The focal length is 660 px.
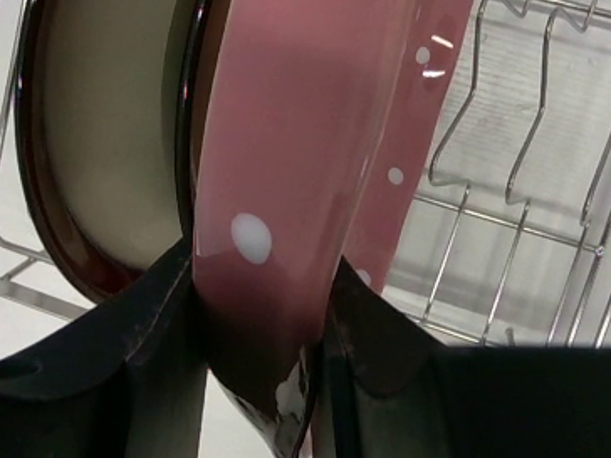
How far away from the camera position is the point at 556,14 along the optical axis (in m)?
0.323

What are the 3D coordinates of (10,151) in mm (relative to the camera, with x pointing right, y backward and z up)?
(-179, -389, 47)

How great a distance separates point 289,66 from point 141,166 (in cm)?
13.2

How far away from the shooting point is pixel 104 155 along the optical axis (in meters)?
0.204

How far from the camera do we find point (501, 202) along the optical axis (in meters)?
0.347

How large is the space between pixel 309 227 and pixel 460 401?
0.064 meters

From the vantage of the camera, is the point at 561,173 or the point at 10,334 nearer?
the point at 561,173

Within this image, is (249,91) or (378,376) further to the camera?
(249,91)

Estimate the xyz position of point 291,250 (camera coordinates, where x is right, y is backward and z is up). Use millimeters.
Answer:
(-2, -101, -3)

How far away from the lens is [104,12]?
184mm

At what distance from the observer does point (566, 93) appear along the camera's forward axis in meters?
0.333

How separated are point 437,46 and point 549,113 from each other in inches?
5.00

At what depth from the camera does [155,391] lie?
83mm

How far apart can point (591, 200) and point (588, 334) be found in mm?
72

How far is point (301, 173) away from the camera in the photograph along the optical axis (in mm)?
96

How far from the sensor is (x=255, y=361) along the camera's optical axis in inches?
4.54

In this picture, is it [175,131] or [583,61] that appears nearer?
[175,131]
